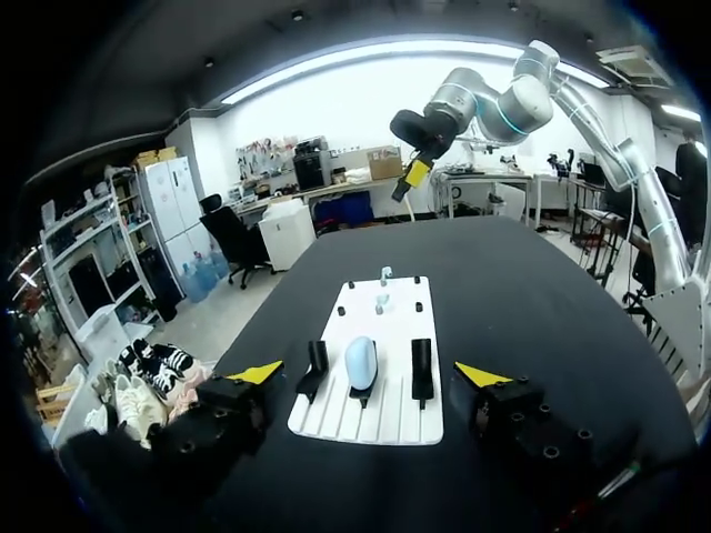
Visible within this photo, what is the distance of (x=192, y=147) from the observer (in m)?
2.290

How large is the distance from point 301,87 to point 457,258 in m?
3.477

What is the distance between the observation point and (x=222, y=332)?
5.564 feet

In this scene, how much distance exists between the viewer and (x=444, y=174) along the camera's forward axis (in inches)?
84.06

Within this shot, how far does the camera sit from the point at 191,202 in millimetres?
2496

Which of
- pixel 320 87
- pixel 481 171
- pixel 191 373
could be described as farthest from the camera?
pixel 320 87

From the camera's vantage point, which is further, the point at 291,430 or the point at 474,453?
the point at 291,430

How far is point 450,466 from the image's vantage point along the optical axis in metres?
0.149

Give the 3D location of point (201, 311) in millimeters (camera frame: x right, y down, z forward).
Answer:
(-1875, 352, 2077)

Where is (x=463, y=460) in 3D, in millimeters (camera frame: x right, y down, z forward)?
(82, 162, 151)

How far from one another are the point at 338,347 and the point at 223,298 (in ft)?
8.291

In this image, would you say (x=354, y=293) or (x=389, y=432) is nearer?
(x=389, y=432)

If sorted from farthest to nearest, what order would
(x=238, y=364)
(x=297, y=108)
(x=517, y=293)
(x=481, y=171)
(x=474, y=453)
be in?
(x=297, y=108) > (x=481, y=171) > (x=517, y=293) > (x=238, y=364) > (x=474, y=453)

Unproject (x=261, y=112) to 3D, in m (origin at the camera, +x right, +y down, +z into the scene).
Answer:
(-1.653, -2.509, 2.571)

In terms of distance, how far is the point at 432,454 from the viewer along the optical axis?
0.165m

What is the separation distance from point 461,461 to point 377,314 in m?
0.241

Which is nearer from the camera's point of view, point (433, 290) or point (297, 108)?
point (433, 290)

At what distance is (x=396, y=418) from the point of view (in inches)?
7.95

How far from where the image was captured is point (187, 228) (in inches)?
96.11

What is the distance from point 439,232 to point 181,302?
10.664 ft

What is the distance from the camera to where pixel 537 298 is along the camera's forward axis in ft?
1.062

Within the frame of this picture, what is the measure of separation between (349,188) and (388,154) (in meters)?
0.575

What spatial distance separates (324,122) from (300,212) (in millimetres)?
1490
